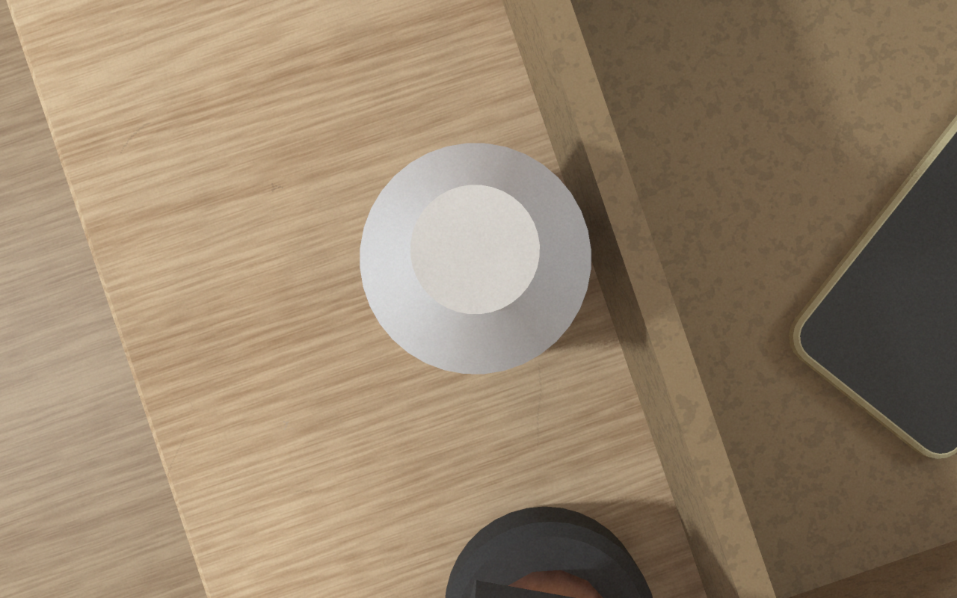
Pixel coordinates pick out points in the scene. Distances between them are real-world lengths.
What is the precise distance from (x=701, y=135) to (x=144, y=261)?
0.207 metres

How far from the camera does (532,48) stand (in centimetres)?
34.3

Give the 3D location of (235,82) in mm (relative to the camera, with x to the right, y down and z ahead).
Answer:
(-89, -79, 380)

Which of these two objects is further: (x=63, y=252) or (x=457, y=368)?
(x=63, y=252)

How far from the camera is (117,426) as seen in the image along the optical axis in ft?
3.227

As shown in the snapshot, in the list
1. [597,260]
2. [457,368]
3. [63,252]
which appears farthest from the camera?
[63,252]

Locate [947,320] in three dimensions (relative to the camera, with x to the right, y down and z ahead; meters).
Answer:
(0.166, 0.008, 0.368)

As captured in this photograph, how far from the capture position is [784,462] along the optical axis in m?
0.375

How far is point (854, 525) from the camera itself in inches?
14.77

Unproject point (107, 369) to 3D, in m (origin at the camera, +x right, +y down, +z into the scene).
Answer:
(-0.351, 0.067, 0.984)

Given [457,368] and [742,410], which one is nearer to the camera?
[457,368]

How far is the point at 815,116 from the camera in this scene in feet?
1.236

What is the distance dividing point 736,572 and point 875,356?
10.9 centimetres

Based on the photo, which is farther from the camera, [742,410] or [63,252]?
[63,252]

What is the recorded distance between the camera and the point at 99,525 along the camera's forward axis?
983 mm

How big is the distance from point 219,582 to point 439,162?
0.191 metres

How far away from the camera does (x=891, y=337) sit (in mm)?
368

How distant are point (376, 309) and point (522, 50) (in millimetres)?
136

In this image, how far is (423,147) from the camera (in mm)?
380

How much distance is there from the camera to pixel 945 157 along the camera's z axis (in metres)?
0.368

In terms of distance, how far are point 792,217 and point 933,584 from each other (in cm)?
13.3

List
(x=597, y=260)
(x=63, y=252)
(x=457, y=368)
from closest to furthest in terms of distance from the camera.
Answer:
(x=457, y=368) → (x=597, y=260) → (x=63, y=252)

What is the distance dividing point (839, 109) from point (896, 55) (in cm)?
2.8
